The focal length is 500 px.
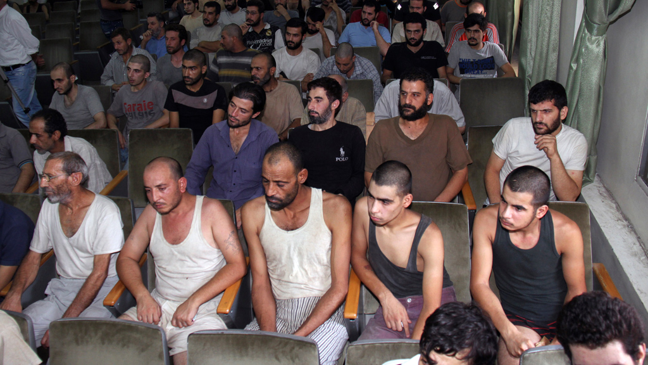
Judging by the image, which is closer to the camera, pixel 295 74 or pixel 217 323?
pixel 217 323

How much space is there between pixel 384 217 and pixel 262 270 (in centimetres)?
62

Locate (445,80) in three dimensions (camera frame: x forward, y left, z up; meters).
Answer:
(4.02, -0.98, 0.82)

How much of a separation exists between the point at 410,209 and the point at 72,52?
17.5 feet

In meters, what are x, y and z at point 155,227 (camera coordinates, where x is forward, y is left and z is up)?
(2.31, 0.78, -0.21)

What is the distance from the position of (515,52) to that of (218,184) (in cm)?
598

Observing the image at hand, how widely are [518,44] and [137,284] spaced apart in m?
7.27

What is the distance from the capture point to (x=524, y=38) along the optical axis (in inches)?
154

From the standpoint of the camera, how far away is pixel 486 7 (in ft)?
21.7

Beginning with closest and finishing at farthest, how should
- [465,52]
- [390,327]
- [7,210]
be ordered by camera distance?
1. [390,327]
2. [7,210]
3. [465,52]

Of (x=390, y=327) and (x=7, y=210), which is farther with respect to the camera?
(x=7, y=210)

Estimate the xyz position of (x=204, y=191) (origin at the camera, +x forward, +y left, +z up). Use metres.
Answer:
(3.28, 0.78, -0.06)

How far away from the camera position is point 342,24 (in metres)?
6.15

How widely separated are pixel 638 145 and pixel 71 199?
2834mm

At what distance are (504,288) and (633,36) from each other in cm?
157

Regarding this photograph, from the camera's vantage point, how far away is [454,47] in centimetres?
456

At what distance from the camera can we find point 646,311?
2047 mm

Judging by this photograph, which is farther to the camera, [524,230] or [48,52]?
[48,52]

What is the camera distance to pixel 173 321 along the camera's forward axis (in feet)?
7.00

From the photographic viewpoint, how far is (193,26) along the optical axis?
625 cm

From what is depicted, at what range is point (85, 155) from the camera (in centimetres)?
312

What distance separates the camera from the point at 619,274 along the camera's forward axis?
2346mm

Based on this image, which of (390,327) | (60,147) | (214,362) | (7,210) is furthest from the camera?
(60,147)
